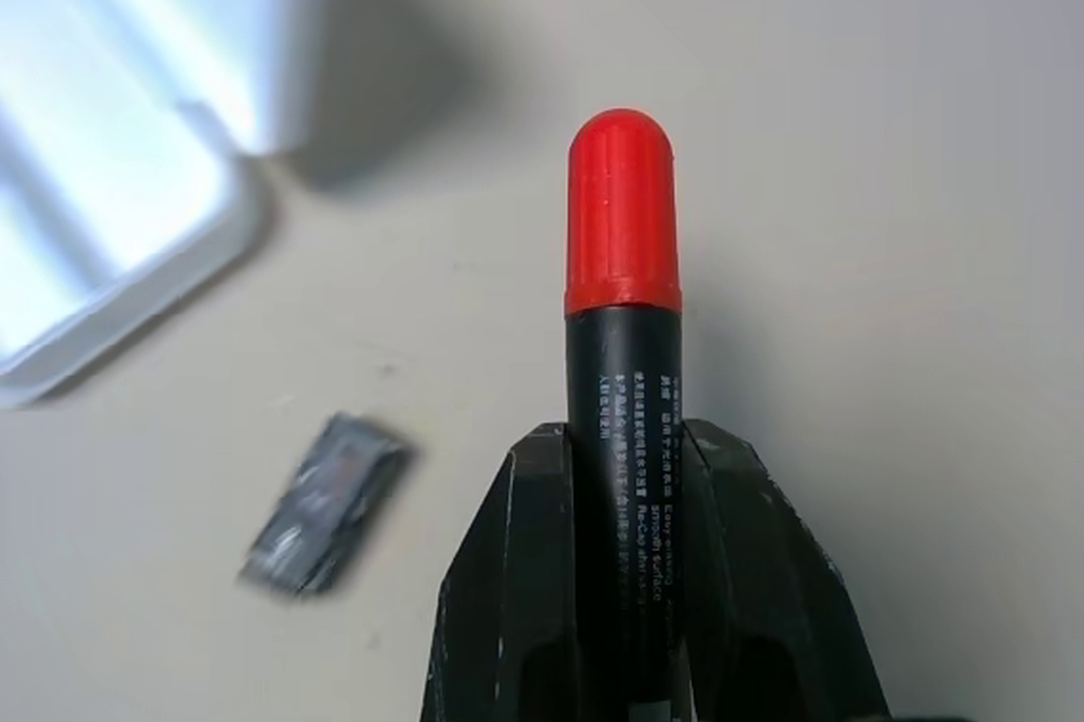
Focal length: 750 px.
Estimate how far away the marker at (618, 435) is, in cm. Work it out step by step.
Actual span ≈ 1.7 cm
Opposite edges: (571, 436), (681, 435)
Span in the image = √((681 - 571)² + (436 - 435)²) = 110 px
Distance from the camera = focal length · actual span / span in the image = 750 · 1.7 / 110 = 11.6 cm
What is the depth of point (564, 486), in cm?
10.1
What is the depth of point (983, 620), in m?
0.172
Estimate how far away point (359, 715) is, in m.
0.168
